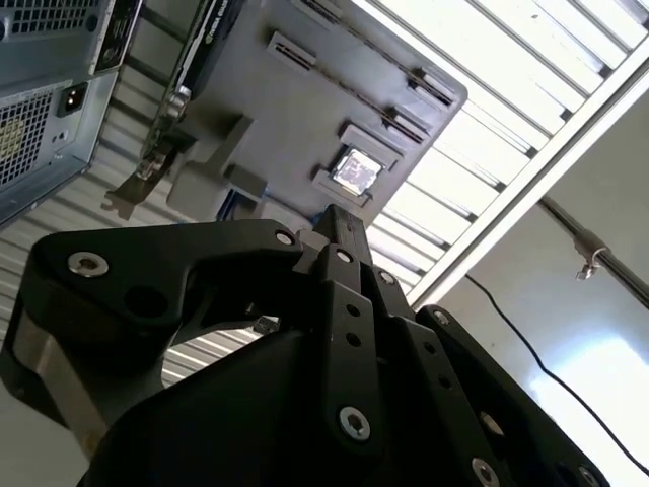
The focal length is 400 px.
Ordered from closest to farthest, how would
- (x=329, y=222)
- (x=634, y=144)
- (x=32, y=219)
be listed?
(x=329, y=222), (x=32, y=219), (x=634, y=144)

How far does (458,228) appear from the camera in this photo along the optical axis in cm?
40.3

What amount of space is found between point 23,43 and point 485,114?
12.73 inches

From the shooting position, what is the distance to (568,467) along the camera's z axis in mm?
77

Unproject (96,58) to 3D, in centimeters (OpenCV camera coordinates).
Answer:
(-15.5, -12.7, 27.2)

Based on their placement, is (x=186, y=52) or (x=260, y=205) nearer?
(x=186, y=52)

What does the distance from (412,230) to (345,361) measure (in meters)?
0.34

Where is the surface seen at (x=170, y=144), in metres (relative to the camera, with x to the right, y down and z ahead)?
(-0.125, -0.080, 0.327)

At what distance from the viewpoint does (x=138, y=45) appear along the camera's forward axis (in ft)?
1.04

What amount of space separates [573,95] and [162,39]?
34.1 cm

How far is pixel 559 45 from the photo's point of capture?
31.4cm

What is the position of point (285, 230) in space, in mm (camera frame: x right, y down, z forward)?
(-11, -3, 118)

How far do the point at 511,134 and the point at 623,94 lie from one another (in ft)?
0.30

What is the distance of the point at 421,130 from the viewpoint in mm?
341

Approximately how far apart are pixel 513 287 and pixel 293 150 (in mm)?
1382

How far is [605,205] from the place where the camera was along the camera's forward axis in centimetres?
128.7

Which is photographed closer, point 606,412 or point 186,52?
point 186,52

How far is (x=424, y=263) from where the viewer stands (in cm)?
42.6

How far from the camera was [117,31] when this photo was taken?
283 millimetres

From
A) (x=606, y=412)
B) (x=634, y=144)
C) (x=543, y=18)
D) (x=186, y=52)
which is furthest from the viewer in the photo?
(x=606, y=412)

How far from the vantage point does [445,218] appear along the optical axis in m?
0.40

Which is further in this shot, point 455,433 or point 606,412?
point 606,412

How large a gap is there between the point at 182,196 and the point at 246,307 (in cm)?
14.3
